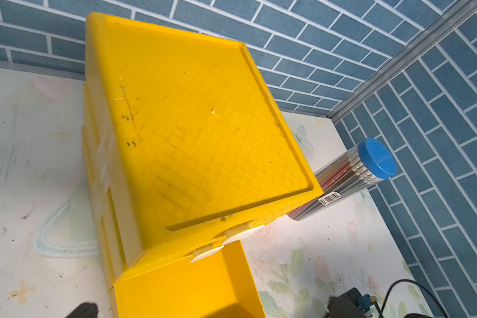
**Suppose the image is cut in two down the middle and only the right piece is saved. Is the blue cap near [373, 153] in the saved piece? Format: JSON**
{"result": "yes"}

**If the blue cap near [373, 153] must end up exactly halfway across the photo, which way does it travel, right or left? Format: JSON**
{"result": "left"}

